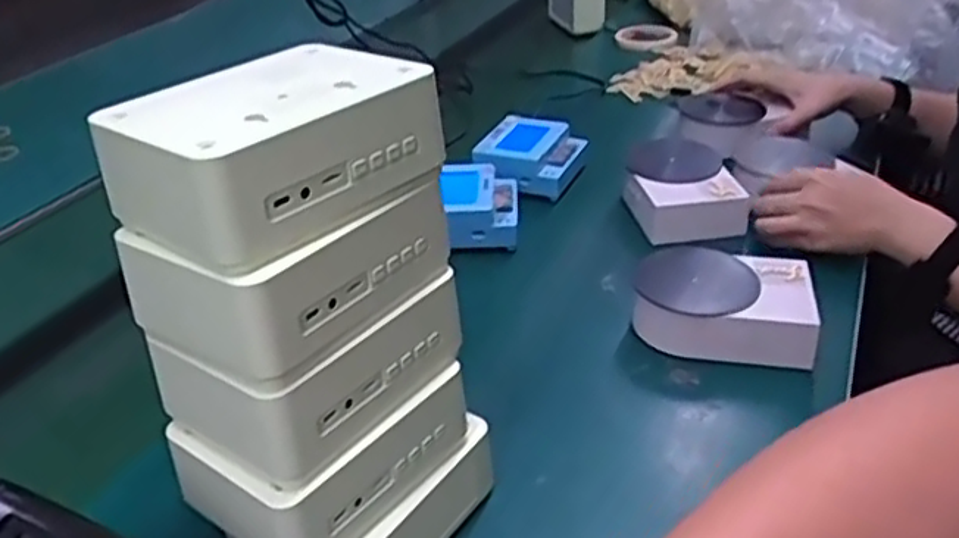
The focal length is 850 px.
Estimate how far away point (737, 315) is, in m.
0.66
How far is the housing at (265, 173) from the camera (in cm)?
41.5
